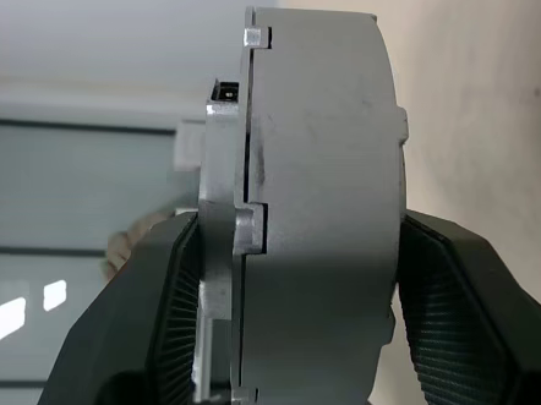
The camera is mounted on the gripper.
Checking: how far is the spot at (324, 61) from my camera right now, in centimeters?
Approximately 9.3 cm
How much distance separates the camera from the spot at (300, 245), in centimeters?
Approximately 8.2 cm
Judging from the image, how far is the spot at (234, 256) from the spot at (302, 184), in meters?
Approximately 0.017 m
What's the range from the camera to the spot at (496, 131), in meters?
Approximately 0.186 m
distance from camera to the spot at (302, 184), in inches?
Approximately 3.2 in
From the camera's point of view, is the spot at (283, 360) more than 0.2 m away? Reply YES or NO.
NO
